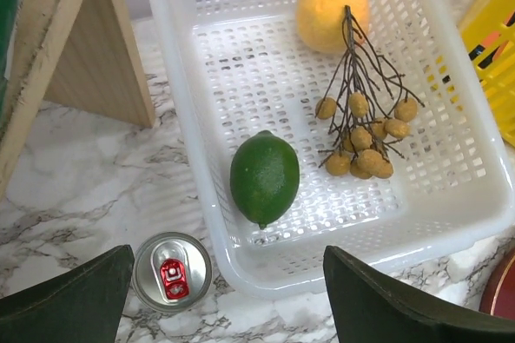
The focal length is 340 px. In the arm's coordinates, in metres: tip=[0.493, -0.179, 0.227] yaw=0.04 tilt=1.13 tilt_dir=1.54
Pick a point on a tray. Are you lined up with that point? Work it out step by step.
Tray: at (213, 105)
Where the gripper would land if lowered vertically: (217, 269)
Error right in the image: about 0.000 m
Error up in the image: about 0.190 m
Image right, in the arm's axes = (cos(yaw), sin(yaw)) = (cos(0.04), sin(0.04)) = (0.999, 0.040)
Image up, in the arm's axes = (-sin(yaw), cos(yaw)) = (-0.040, 0.999)
Move = error right * image right + error up * image up = 0.000 * (0.999, 0.040) + 0.190 * (-0.040, 0.999) = (-0.008, 0.190) m
New position = tip + move = (0.493, -0.179) + (-0.008, 0.190) = (0.485, 0.011) m
Distance to move = sqrt((-0.008)^2 + 0.190^2) = 0.190 m
Lined up (within 0.02 m)? 0.190 >= 0.02, so no
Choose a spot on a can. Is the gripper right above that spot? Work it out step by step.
Can: at (172, 269)
Where the gripper would land if lowered vertically: (217, 269)
Error right in the image: about -0.029 m
Error up in the image: about 0.000 m
Image right, in the arm's axes = (cos(yaw), sin(yaw)) = (cos(0.04), sin(0.04)) = (0.999, 0.040)
Image up, in the arm's axes = (-sin(yaw), cos(yaw)) = (-0.040, 0.999)
Move = error right * image right + error up * image up = -0.029 * (0.999, 0.040) + 0.000 * (-0.040, 0.999) = (-0.029, -0.001) m
New position = tip + move = (0.493, -0.179) + (-0.029, -0.001) = (0.464, -0.180) m
Distance to move = sqrt((-0.029)^2 + (-0.001)^2) = 0.029 m
Lined up (within 0.02 m)? 0.029 >= 0.02, so no
